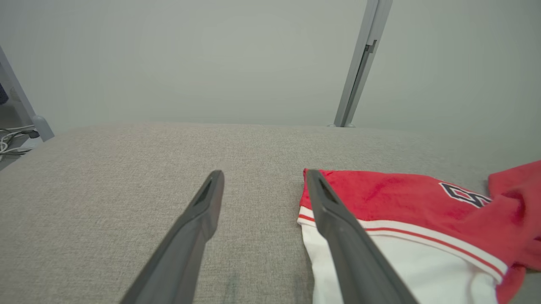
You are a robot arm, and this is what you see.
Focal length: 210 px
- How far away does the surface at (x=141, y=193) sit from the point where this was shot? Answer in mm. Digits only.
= 218
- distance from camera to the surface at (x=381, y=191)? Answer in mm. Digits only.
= 210
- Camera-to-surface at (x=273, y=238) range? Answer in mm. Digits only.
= 185
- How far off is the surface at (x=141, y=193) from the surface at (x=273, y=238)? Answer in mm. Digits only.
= 148
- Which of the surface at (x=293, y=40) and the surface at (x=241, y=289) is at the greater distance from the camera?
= surface at (x=293, y=40)
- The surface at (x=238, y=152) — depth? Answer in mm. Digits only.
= 296
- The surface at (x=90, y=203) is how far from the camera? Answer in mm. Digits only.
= 204
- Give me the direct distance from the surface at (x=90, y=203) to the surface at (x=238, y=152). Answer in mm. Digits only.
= 175
